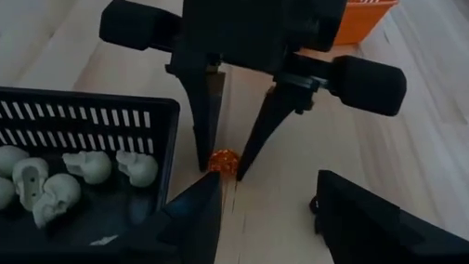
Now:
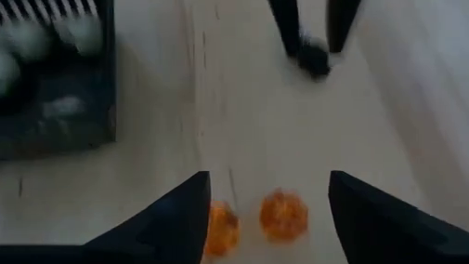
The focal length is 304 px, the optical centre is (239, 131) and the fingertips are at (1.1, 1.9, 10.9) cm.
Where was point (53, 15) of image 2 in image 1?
[119, 149]
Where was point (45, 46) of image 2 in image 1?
[106, 173]
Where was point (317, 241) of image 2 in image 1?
out of view
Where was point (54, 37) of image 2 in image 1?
[114, 165]
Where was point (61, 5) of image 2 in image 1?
[127, 144]
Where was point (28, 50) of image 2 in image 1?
[92, 177]
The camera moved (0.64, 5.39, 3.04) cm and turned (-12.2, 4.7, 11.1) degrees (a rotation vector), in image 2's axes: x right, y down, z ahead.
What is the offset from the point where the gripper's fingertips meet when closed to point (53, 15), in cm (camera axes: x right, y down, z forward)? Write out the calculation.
Same point in image 1: (119, 149)
Lens distortion: small
With the camera's turn undone = (119, 149) rotated by (12.2, -4.7, -11.1) degrees = (89, 110)
Parallax in y = 110 - 15 = 95 px
Pixels from centre = 110 - 131 = -21 px
Depth = (focal length * move down - pixels from centre * move ahead) / parallax = (304 * 5.39 - (-21) * 3.04) / 95 = (1638.56 - (-63.84)) / 95 = 1702.4 / 95 = 17.9 cm
Right of the camera ≈ -11.1 cm
Down from the camera ≈ -6.9 cm
From the fingertips = (right, down, depth) - fingertips = (-11.1, -6.9, 17.9) - (1.1, 1.9, 10.9) = (-12.2, -8.8, 7.0) cm
Between the fingers? no
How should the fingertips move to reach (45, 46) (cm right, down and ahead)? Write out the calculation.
Same point in image 1: (106, 173)
Lens distortion: small
With the camera's turn undone = (106, 173) rotated by (12.2, -4.7, -11.1) degrees = (82, 137)
Parallax in y = 137 - 46 = 91 px
Pixels from centre = 137 - 131 = 6 px
Depth = (focal length * move down - pixels from centre * move ahead) / parallax = (304 * 5.39 - 6 * 3.04) / 91 = (1638.56 - 18.24) / 91 = 1620.32 / 91 = 17.8 cm
Right of the camera ≈ -11.5 cm
Down from the camera ≈ -5.1 cm
From the fingertips = (right, down, depth) - fingertips = (-11.5, -5.1, 17.8) - (1.1, 1.9, 10.9) = (-12.6, -7.0, 6.9) cm
Between the fingers? no
